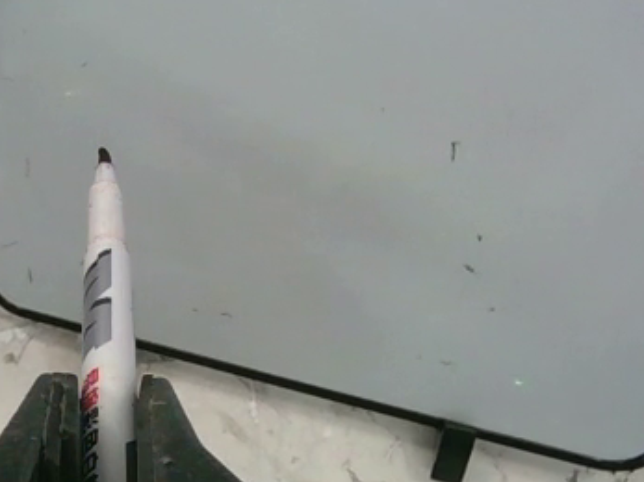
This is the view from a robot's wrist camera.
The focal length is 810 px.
Prompt: What's the camera's distance to the spot at (260, 89) (cm)?
Response: 28.8

Prompt: Looking at this photo, would you say the spot at (34, 167) is nearer to the camera than the spot at (258, 380)? True or false?
Response: True

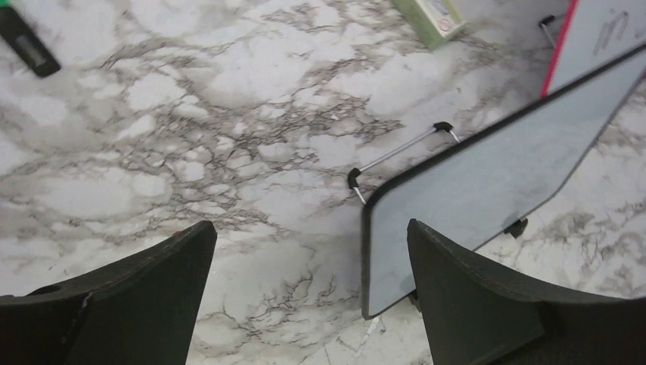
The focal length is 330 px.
Prompt: What's the camera's distance to the spot at (184, 103) (cm)?
Response: 35.9

Prompt: Looking at this photo, would you say the spot at (359, 36) is nearer to the camera than the spot at (100, 296)? True or false?
Response: False

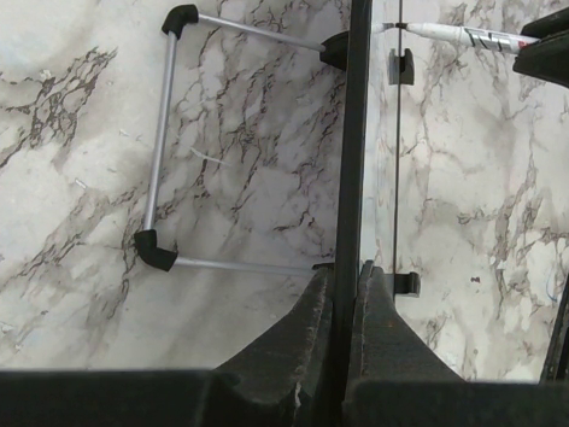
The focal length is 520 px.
Prompt: What's the camera's distance to the spot at (526, 156) (cm)?
Response: 43.7

Prompt: Looking at this photo, would you say the spot at (412, 36) is nearer to the camera than the spot at (42, 208)? True or false?
Response: False

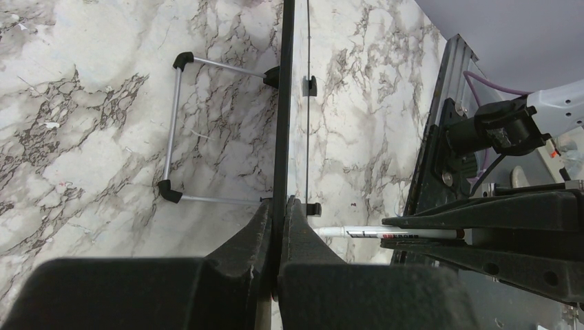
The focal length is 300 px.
Prompt: What's the camera's distance to the spot at (521, 251) (cm)?
Response: 18.9

Prompt: Looking at this photo, would you say the spot at (257, 232) is nearer to the camera than the spot at (133, 78)? True or false?
Response: True

